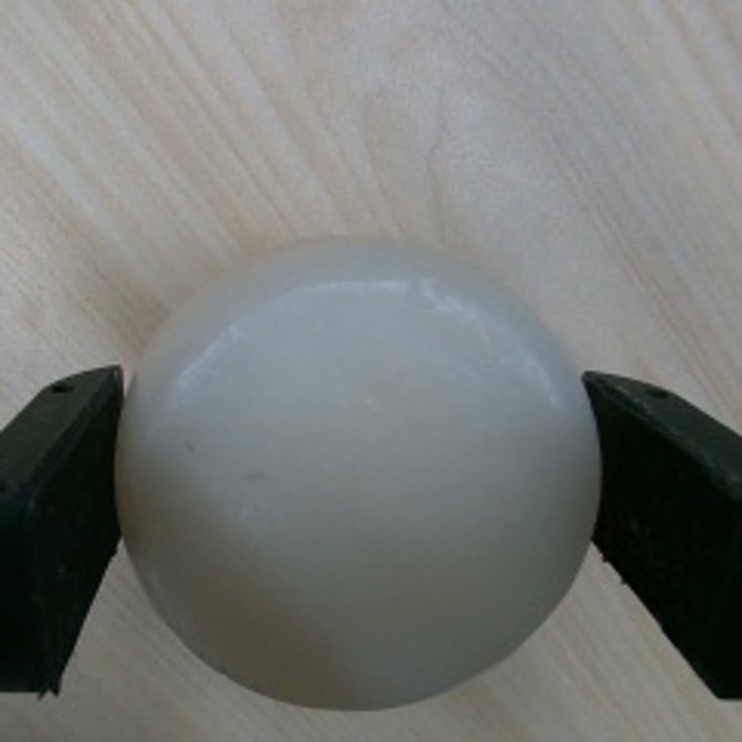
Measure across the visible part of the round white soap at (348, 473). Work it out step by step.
Physical size ≈ 5.8 cm
Opposite edges: (119, 473), (598, 473)
Size in the image = 598 - 119 = 479 px
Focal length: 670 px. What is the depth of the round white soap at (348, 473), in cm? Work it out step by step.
Distance = focal length * physical size / size in the image = 670 * 5.8 / 479 = 8.1 cm
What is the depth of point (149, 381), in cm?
7.9
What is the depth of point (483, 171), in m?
0.131
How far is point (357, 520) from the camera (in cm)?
7.7
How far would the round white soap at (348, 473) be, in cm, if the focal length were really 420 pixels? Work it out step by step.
Distance = focal length * physical size / size in the image = 420 * 5.8 / 479 = 5.1 cm
